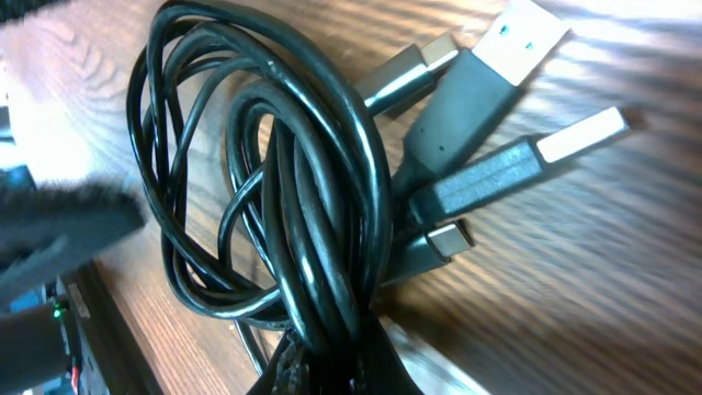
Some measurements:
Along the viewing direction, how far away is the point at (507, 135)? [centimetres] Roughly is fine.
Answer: Depth: 8 centimetres.
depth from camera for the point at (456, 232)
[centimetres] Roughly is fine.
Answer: About 8 centimetres.
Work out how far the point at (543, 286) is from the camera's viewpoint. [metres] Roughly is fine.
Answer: The depth is 0.08 metres.
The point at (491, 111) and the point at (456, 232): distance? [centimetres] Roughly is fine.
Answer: Just about 3 centimetres.
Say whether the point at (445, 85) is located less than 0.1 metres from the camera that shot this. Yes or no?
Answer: yes
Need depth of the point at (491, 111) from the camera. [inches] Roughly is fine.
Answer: Roughly 3 inches from the viewpoint.
